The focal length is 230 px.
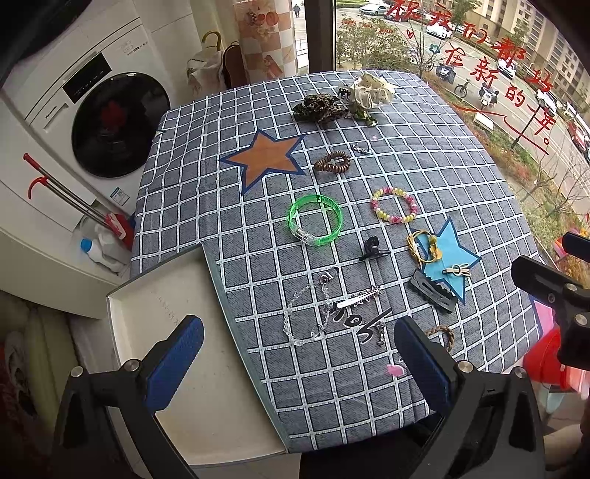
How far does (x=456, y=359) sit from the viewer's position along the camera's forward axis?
0.775ft

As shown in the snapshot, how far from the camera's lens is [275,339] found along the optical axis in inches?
10.76

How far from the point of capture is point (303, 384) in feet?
0.822

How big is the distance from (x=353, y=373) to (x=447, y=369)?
21.7 centimetres

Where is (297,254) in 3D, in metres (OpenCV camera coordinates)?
(0.000, 0.004, 0.310)

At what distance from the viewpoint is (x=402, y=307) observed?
0.273 m

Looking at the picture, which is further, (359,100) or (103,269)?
(103,269)

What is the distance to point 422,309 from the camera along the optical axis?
0.268m

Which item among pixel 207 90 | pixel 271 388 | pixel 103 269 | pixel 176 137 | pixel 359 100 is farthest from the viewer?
pixel 103 269

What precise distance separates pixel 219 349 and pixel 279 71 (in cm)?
81.0

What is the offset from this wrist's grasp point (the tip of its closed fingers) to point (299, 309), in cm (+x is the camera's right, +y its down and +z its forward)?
(0.3, 3.9, 15.4)

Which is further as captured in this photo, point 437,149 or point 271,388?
point 437,149

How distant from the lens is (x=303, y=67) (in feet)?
2.616

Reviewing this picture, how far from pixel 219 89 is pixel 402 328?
100.5 centimetres

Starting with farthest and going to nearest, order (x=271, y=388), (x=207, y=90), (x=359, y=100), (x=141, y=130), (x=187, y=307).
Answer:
(x=141, y=130), (x=207, y=90), (x=359, y=100), (x=187, y=307), (x=271, y=388)

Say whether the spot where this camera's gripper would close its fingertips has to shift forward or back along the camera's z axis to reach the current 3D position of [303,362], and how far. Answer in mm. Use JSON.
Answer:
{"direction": "forward", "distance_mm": 131}

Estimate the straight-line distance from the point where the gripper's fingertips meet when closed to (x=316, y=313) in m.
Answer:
0.159

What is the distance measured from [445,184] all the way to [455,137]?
17.3cm

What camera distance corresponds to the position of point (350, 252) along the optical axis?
12.01 inches

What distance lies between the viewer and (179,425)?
22.9 centimetres

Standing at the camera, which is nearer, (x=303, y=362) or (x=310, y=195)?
(x=303, y=362)

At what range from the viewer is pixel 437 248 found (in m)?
0.288

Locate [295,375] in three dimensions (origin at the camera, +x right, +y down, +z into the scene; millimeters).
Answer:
(-3, 155, 256)

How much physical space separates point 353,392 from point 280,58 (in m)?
0.876

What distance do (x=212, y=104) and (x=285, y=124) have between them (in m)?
0.242

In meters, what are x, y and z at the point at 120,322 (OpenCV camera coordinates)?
(-0.297, 0.119, 0.284)

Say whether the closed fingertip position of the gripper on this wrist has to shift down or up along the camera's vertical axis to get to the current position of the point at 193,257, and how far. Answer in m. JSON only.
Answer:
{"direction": "up", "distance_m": 0.027}
